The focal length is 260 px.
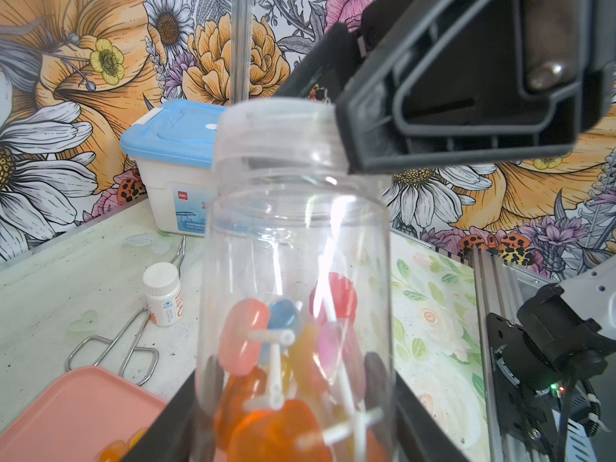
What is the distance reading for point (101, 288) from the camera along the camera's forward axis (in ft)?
1.297

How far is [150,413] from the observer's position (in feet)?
0.961

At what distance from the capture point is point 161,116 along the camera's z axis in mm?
464

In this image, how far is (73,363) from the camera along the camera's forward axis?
31.5 centimetres

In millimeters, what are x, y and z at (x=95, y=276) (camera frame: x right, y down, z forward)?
(-344, 68, 408)

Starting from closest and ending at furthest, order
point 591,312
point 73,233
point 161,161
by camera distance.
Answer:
point 591,312 → point 161,161 → point 73,233

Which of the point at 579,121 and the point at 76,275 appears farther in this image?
the point at 76,275

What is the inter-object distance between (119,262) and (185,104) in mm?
323

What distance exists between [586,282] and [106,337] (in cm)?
61.0

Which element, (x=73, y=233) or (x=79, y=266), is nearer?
(x=79, y=266)

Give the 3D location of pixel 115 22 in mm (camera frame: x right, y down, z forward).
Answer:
(-332, -336, 423)

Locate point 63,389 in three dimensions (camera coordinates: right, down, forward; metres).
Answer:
(-0.281, 0.170, 0.291)

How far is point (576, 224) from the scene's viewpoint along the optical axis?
575 millimetres

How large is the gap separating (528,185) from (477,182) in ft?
0.295

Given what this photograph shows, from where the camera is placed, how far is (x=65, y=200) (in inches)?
18.18

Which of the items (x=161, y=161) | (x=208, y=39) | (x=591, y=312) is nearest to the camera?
(x=591, y=312)

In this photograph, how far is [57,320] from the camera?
1.140 ft

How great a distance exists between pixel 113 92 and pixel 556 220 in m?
0.930

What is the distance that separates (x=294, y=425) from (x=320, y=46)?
128 mm

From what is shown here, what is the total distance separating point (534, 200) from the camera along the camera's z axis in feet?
1.922

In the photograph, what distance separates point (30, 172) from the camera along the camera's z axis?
40.0 centimetres

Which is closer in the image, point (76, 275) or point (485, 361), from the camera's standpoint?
point (76, 275)

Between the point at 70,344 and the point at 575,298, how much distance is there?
2.089ft
